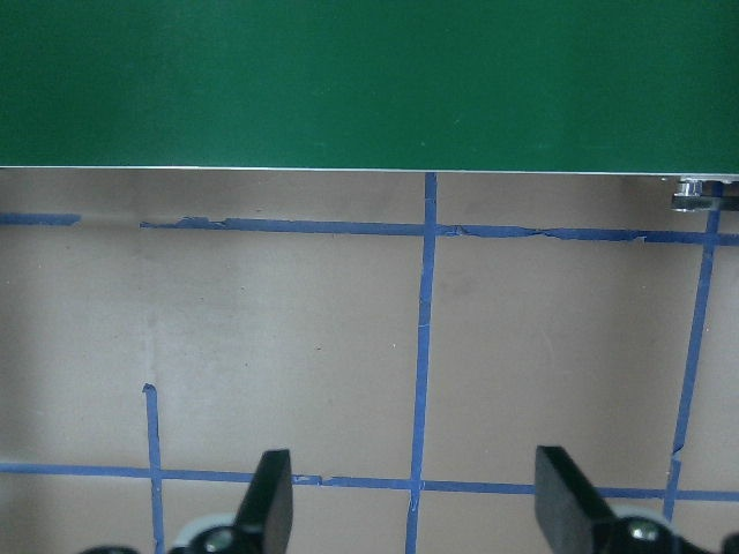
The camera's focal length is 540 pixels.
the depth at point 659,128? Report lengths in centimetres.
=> The camera is 37.0 centimeters from point 659,128.
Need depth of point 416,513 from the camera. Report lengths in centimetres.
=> I'd say 50.9 centimeters.
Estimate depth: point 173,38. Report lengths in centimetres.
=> Maybe 36.7 centimeters.
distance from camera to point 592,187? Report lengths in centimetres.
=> 44.7 centimeters from the camera.
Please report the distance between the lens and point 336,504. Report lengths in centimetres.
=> That's 50.9 centimeters.
